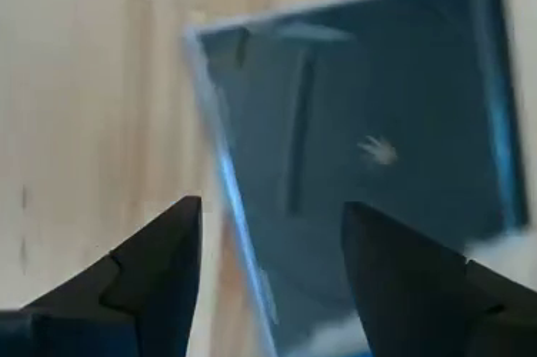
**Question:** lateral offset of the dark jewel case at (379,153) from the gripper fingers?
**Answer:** 4.7 cm to the right

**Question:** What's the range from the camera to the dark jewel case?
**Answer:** Approx. 19.1 cm

